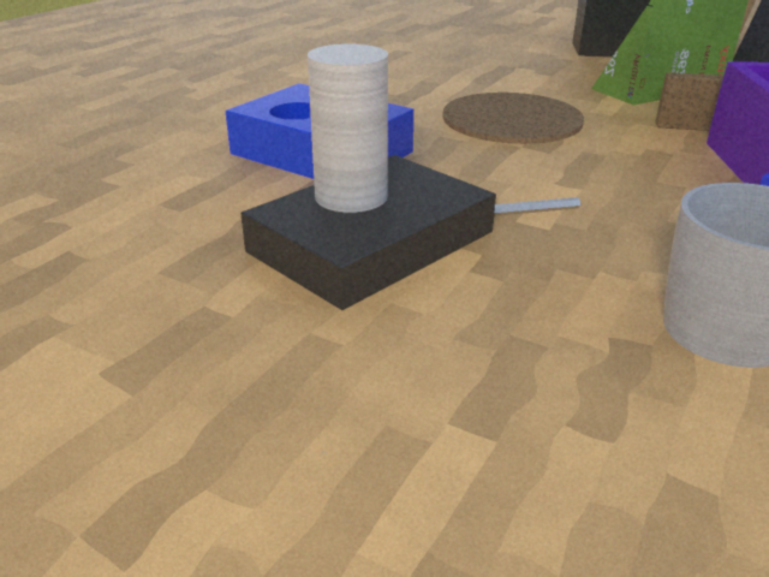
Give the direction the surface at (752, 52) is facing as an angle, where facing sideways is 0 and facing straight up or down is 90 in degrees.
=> 37°
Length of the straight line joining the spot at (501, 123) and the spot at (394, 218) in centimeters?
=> 20 cm
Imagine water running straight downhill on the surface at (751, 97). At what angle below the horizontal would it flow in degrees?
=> 90°
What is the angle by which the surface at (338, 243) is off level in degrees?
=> 0°
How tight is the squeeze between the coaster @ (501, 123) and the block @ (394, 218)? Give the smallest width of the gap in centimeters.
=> 10 cm
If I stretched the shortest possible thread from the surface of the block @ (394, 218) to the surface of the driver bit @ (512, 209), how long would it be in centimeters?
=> 1 cm
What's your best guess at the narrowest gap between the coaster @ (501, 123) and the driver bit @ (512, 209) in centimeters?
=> 9 cm
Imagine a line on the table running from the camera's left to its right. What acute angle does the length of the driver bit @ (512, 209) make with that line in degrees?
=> 11°
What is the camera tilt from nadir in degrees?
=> 58°
